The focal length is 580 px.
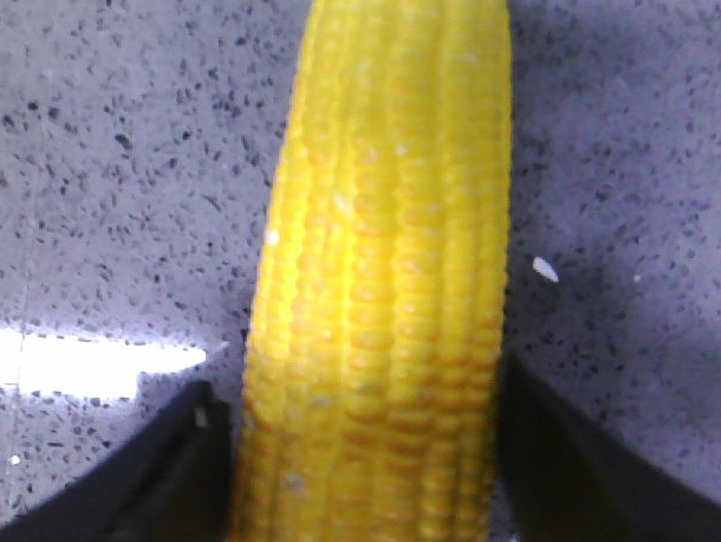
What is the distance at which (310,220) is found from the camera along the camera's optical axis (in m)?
0.10

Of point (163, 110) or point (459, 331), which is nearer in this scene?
point (459, 331)

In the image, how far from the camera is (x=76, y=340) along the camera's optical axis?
0.14m

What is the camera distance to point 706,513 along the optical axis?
6.9cm

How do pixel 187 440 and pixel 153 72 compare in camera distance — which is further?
pixel 153 72

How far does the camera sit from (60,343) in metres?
0.14

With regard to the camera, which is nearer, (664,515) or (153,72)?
(664,515)

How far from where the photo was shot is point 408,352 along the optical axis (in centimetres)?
10.3

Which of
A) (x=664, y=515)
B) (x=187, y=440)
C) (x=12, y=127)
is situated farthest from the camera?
(x=12, y=127)

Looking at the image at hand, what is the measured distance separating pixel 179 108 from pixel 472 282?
85mm

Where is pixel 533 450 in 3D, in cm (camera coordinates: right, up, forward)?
(2.8, -2.9, 9.6)

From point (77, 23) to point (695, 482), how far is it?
19.3 centimetres

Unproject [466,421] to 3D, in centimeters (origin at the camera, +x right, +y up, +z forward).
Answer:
(1.9, -2.7, 10.7)

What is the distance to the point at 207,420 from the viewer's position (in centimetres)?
10.0

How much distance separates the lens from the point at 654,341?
15.2 cm

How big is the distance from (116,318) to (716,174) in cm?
15.5

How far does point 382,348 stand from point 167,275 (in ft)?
0.22

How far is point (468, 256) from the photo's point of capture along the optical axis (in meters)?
0.11

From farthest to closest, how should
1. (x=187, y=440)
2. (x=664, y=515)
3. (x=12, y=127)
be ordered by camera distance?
(x=12, y=127) → (x=187, y=440) → (x=664, y=515)

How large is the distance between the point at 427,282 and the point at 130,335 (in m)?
0.08

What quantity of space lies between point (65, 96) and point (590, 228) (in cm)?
13.4

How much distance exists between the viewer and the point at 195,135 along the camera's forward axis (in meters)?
0.14

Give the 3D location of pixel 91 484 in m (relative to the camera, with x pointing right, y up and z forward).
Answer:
(-0.036, -0.028, 0.078)
